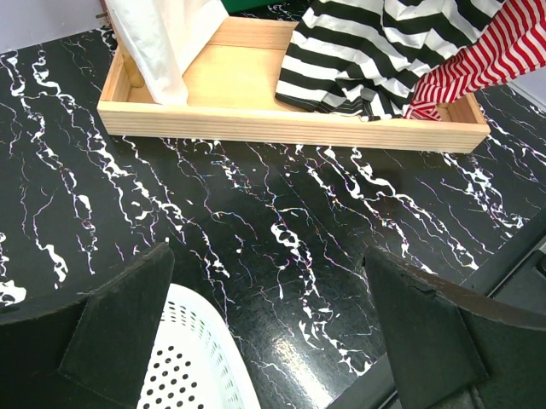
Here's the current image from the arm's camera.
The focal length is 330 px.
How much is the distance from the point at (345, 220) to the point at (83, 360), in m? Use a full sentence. Taking depth into account, the point at (345, 220) and the point at (83, 360) are 0.401 metres apart.
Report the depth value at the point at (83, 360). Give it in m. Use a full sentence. The z-distance from the camera to the point at (83, 360) is 0.078 metres.
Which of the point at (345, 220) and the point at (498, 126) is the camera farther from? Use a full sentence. When the point at (345, 220) and the point at (498, 126) are compared by camera distance, the farther is the point at (498, 126).
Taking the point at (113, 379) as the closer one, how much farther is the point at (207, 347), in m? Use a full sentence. Relative to the point at (113, 379), the point at (207, 347) is further back by 0.237 metres.
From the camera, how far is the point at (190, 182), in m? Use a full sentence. From the lens, the point at (190, 182) is about 0.456 metres away.
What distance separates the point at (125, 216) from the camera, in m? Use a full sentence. Seen from the camera, the point at (125, 216) lies at a depth of 0.421 metres.
